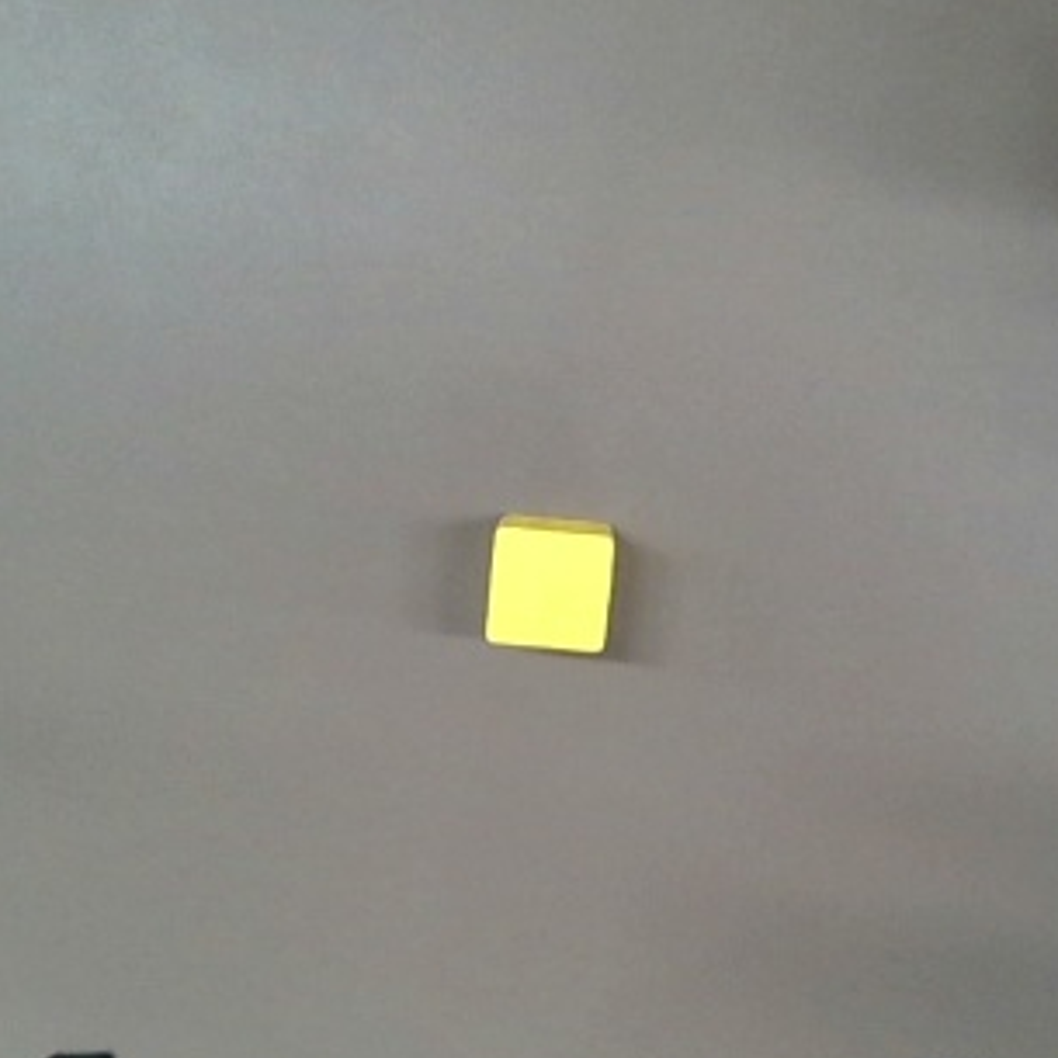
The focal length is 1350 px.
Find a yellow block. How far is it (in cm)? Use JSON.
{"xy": [549, 560], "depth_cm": 55.4}
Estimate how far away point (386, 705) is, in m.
0.617
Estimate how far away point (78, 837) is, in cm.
62.9
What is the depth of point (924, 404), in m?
0.591
